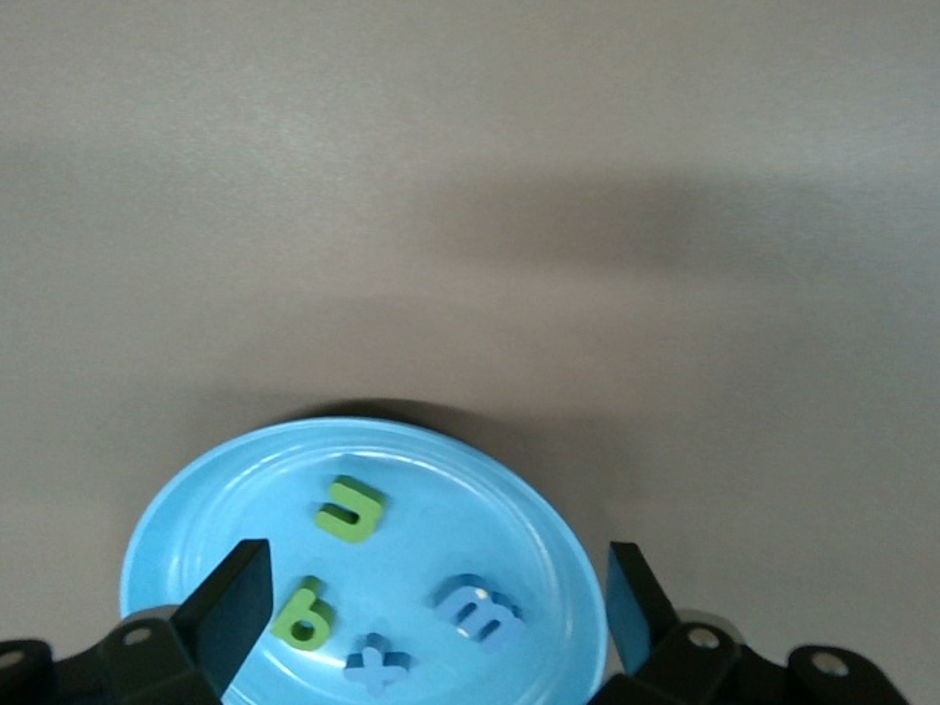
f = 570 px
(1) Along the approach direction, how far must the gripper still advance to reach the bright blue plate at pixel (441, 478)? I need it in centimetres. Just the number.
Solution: 6.8
